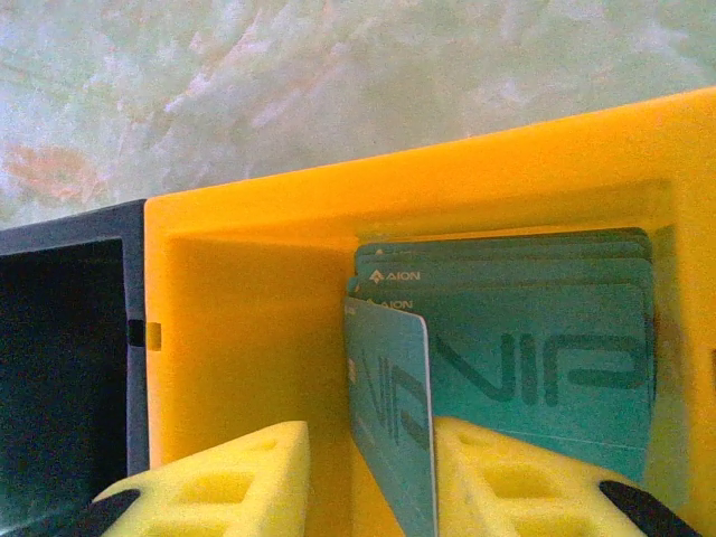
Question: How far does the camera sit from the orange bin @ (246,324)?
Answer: about 12.7 centimetres

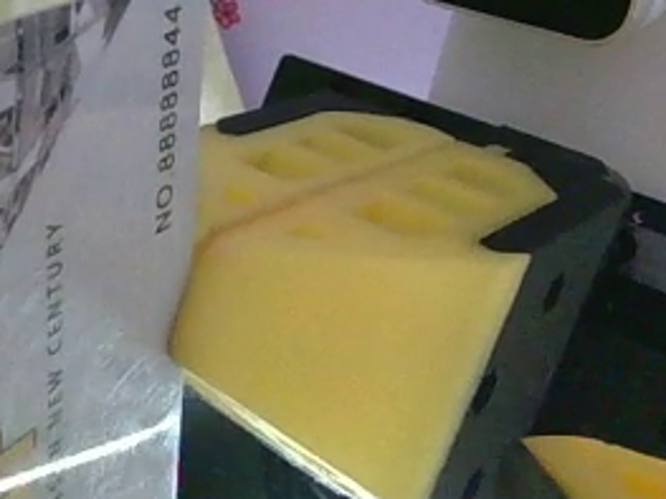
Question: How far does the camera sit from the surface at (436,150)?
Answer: about 15.4 centimetres

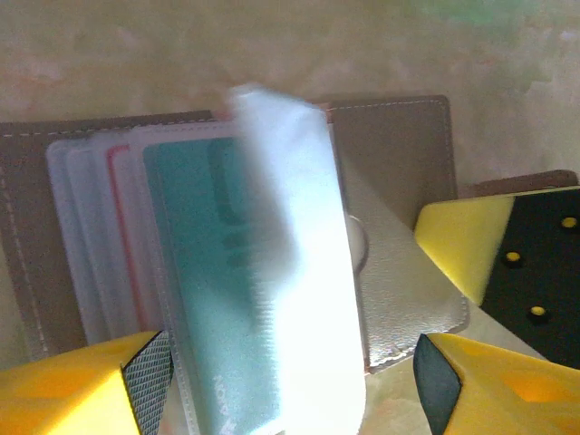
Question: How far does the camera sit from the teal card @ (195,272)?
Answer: about 9.5 centimetres

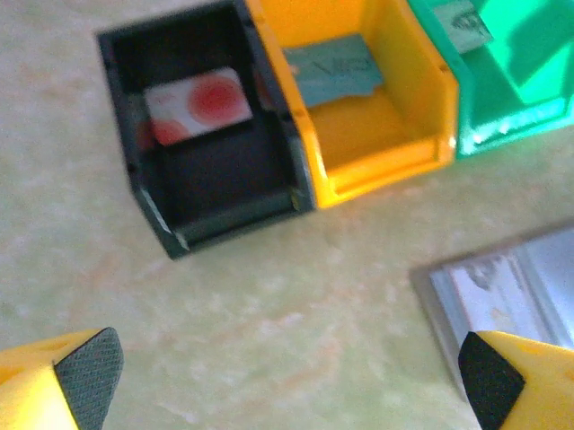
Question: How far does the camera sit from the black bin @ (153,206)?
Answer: about 24.1 centimetres

